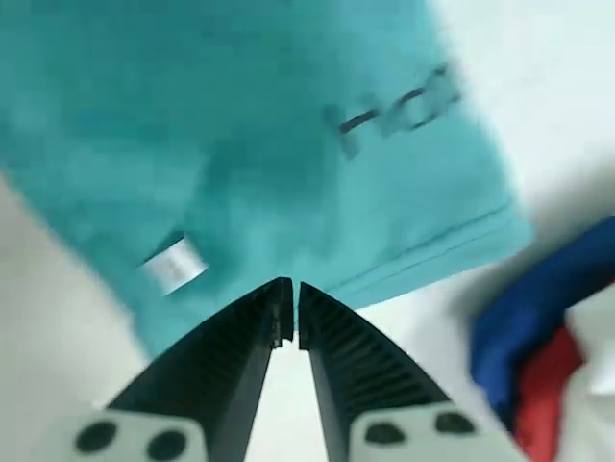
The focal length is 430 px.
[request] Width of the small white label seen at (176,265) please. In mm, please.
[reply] 19 mm
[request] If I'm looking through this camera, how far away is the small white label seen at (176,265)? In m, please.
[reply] 0.176 m
